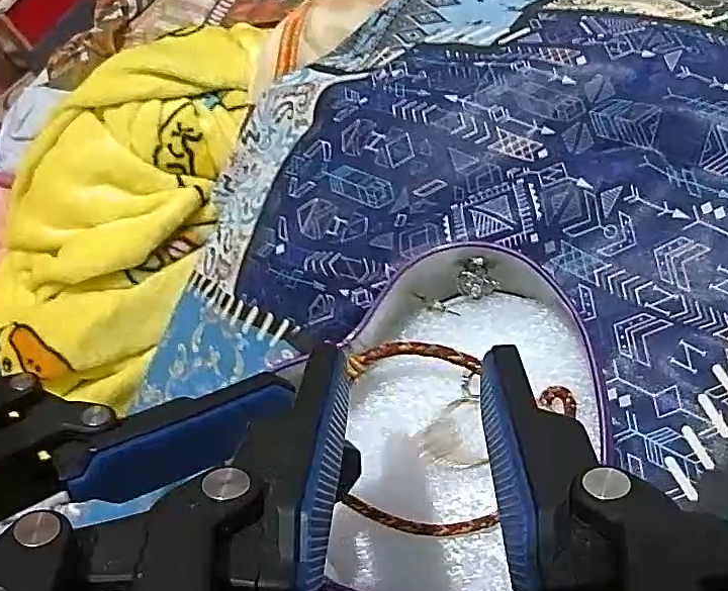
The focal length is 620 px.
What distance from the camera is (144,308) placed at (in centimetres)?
39.3

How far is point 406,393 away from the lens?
16.5cm

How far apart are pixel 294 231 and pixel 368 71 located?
86mm

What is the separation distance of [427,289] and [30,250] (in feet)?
1.229

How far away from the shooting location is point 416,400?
0.535 ft

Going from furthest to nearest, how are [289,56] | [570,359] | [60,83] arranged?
[60,83], [289,56], [570,359]

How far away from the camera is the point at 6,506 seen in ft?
0.406

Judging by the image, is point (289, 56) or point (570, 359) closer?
point (570, 359)

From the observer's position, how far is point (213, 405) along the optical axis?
14.1 centimetres

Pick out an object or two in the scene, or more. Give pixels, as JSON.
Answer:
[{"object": "braided red-brown cord bracelet", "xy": [417, 519]}]

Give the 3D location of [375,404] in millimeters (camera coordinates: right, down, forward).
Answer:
(3, 29, 166)

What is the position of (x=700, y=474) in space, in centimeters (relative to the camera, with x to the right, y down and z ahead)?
(8.9, 5.1, 14.7)

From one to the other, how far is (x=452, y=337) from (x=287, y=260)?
0.301 ft

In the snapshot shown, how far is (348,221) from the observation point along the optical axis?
230 millimetres

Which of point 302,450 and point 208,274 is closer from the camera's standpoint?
point 302,450

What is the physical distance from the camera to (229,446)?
0.477 feet

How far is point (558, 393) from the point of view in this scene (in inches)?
5.83

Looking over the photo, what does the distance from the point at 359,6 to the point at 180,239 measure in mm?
213
